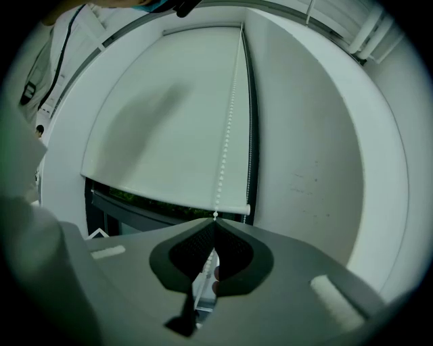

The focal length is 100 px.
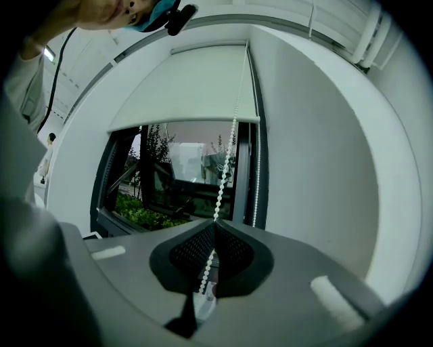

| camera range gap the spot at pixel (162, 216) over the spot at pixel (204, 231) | 68.3 cm. |
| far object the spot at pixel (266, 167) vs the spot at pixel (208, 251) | The spot at pixel (266, 167). |
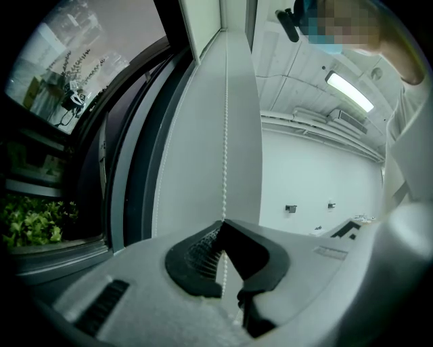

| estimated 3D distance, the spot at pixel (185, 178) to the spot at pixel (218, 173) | 7.1 cm. |
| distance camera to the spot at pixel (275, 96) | 134.3 cm. |
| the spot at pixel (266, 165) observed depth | 172.9 cm. |
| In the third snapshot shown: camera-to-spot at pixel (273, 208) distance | 158.1 cm. |
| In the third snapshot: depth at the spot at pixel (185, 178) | 20.9 cm. |
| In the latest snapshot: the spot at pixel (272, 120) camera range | 149.9 cm. |
